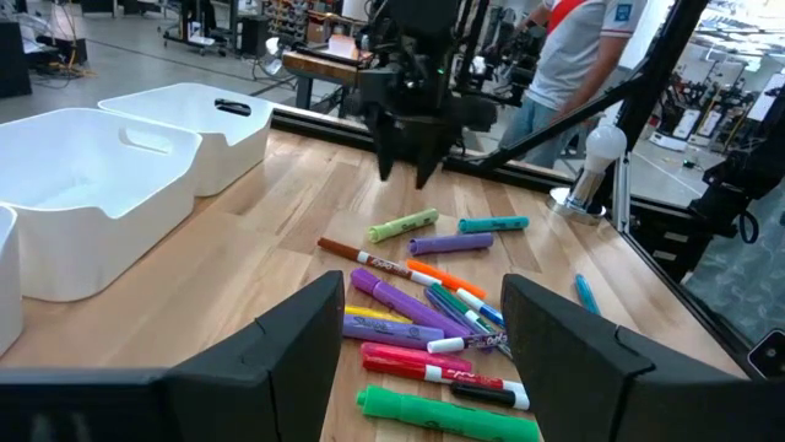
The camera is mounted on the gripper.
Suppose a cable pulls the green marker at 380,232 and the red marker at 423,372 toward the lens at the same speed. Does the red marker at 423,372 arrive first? yes
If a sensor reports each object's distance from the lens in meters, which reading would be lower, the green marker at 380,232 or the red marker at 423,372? the red marker
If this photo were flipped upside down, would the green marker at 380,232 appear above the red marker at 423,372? no
